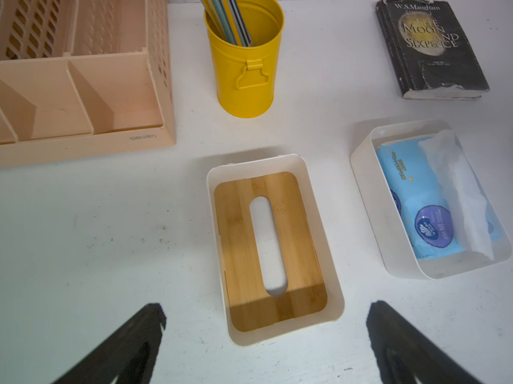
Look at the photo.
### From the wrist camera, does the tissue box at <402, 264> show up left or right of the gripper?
In the photo, the tissue box at <402, 264> is found to the right of the gripper.

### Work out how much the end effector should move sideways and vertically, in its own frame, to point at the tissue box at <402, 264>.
To center the tissue box at <402, 264> on the tool axis, the gripper moves 15.8 cm right and 9.7 cm down.

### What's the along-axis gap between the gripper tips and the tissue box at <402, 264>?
Measured along the approach axis, the fingertips are short of the tissue box at <402, 264> by 12.5 cm.

